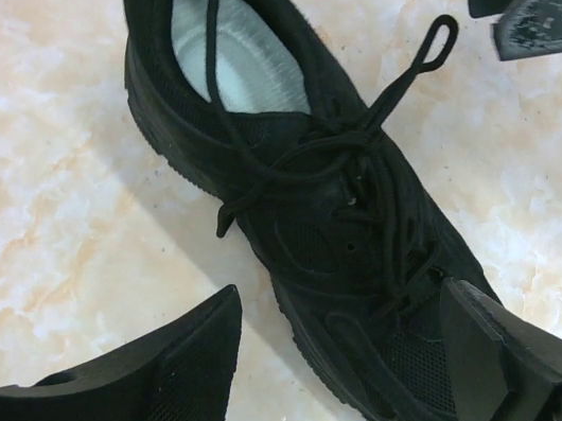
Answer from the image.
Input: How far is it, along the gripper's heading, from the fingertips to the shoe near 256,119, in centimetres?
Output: 6.6
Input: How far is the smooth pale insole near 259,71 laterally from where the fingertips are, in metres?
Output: left by 0.037
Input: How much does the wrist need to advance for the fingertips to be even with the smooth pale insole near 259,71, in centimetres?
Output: 9.5
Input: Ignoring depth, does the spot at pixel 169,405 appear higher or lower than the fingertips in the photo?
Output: lower
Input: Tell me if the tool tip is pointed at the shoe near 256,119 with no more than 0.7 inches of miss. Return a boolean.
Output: false
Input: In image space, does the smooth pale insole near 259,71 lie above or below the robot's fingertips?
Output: above
